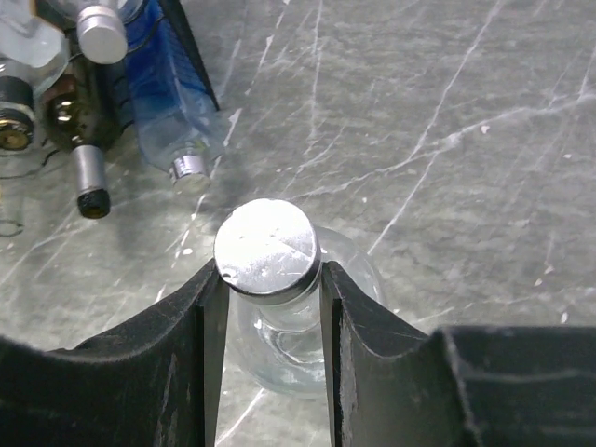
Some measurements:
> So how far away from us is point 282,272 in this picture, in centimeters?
12.2 centimetres
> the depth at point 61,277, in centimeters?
40.3 centimetres
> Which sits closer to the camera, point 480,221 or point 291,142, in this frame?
point 480,221
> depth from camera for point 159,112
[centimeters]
38.3 centimetres
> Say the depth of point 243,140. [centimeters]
44.0 centimetres
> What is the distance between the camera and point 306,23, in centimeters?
50.1 centimetres
